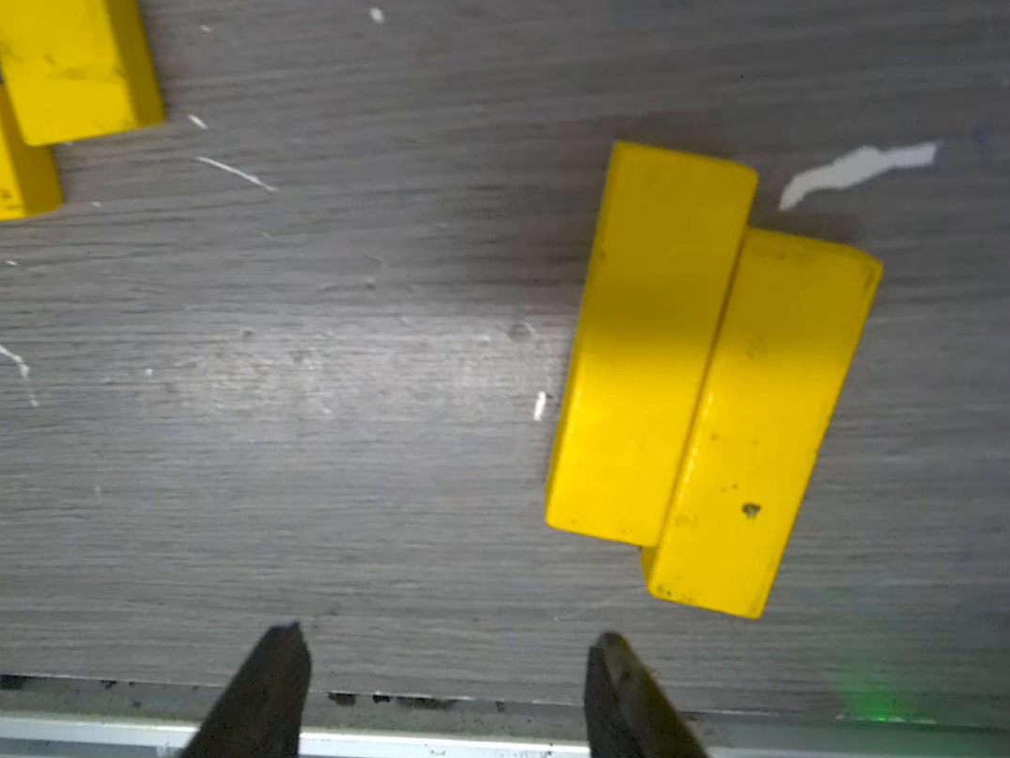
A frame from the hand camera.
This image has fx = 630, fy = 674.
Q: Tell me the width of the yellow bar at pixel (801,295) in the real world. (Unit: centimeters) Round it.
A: I'd put it at 3 cm.
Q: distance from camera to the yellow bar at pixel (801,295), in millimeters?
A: About 141 mm from the camera.
